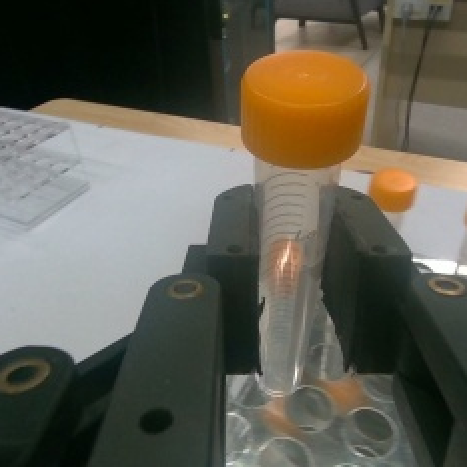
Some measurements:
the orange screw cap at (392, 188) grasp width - 2.0 centimeters
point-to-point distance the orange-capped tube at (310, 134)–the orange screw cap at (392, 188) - 13.5 centimeters
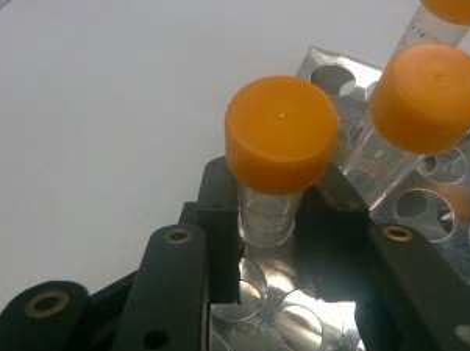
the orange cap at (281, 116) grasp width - 2.0 centimeters
